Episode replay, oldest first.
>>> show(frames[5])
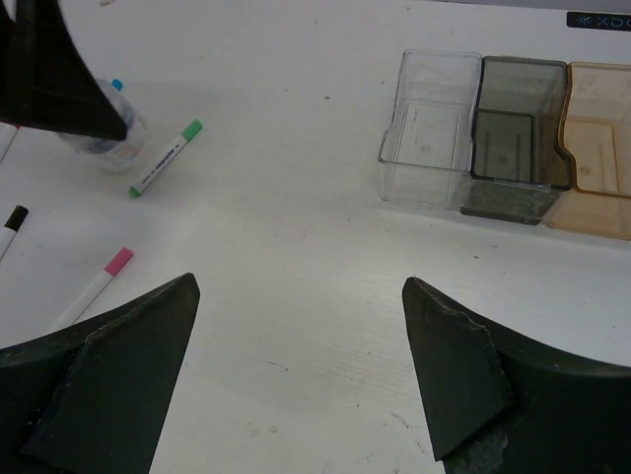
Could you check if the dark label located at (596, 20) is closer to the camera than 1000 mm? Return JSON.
{"value": true}

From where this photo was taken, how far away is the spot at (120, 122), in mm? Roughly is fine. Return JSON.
{"value_mm": 313}

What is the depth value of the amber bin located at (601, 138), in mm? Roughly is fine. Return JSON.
{"value_mm": 405}

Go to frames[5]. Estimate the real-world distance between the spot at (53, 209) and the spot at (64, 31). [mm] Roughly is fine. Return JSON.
{"value_mm": 262}

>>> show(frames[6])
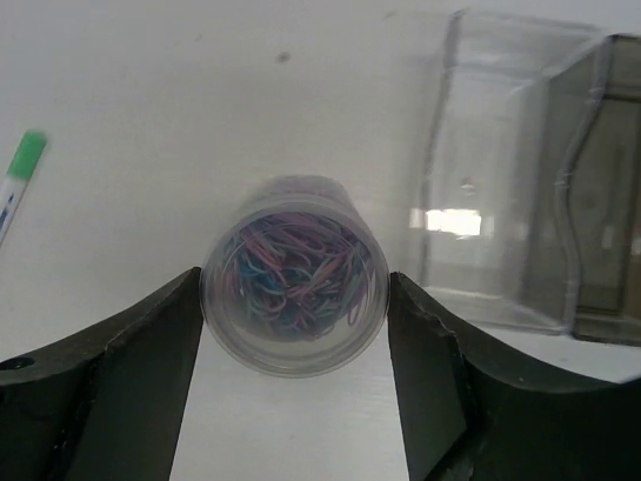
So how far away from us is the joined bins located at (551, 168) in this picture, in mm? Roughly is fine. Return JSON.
{"value_mm": 302}

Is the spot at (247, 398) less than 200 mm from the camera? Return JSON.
{"value": false}

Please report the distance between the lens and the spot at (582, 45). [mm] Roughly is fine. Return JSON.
{"value_mm": 301}

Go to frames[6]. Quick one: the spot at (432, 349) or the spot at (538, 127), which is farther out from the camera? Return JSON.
{"value": "spot at (538, 127)"}

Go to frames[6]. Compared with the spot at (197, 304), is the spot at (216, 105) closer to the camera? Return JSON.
{"value": false}

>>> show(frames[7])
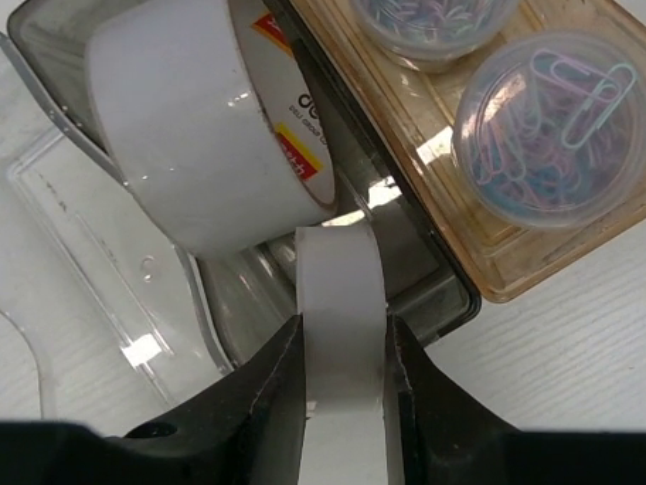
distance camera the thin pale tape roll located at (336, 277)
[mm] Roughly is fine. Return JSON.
{"value_mm": 146}

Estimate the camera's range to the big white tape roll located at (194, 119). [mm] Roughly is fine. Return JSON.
{"value_mm": 153}

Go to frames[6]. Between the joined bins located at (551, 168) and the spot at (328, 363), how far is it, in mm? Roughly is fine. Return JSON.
{"value_mm": 225}

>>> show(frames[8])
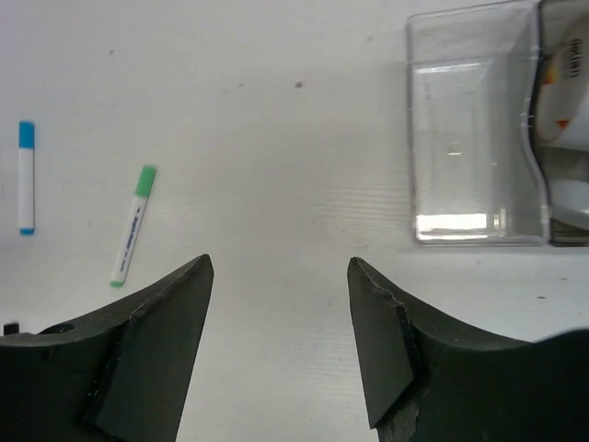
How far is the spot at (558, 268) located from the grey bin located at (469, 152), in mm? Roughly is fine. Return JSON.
{"value_mm": 112}

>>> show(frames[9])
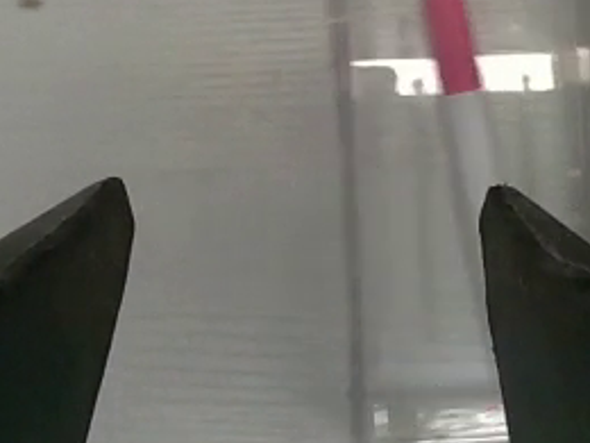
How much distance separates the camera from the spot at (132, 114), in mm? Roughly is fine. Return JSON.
{"value_mm": 266}

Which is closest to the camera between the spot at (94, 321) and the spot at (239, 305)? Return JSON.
{"value": "spot at (94, 321)"}

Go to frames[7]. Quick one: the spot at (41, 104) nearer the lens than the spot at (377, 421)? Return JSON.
{"value": true}

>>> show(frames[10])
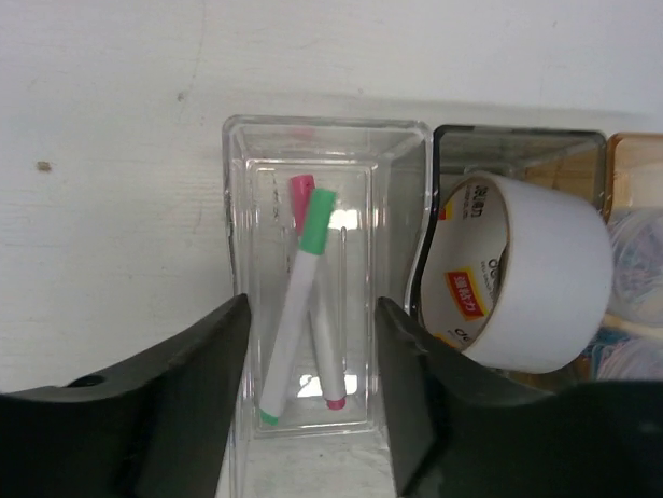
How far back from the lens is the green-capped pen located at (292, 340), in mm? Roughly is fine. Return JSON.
{"value_mm": 224}

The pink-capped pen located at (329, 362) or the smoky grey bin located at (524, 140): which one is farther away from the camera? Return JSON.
{"value": "pink-capped pen"}

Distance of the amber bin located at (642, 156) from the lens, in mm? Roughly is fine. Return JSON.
{"value_mm": 189}

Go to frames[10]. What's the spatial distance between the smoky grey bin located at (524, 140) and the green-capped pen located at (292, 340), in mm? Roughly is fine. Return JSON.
{"value_mm": 147}

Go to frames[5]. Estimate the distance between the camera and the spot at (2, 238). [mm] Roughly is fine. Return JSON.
{"value_mm": 429}

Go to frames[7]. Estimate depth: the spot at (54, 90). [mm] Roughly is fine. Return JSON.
{"value_mm": 187}

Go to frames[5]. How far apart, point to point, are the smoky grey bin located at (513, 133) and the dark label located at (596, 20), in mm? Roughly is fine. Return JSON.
{"value_mm": 233}

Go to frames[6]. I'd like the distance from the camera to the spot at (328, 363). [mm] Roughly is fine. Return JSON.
{"value_mm": 160}

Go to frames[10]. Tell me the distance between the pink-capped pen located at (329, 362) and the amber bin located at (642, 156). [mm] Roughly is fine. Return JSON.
{"value_mm": 179}

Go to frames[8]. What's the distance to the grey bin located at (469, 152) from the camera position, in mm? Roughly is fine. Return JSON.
{"value_mm": 293}

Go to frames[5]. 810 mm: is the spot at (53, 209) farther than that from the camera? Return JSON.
{"value": false}

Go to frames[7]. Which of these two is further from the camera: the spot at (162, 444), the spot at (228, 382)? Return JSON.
{"value": "spot at (228, 382)"}

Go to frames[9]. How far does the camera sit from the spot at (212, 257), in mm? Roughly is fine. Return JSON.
{"value_mm": 271}

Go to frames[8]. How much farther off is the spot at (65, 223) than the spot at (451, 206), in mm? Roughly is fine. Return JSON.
{"value_mm": 81}

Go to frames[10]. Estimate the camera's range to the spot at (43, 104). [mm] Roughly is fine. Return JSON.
{"value_mm": 198}

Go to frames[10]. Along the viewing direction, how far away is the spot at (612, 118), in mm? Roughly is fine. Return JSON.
{"value_mm": 254}

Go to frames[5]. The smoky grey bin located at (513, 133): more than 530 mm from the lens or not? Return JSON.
{"value": false}

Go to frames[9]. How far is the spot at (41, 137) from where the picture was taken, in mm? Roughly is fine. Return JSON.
{"value_mm": 268}

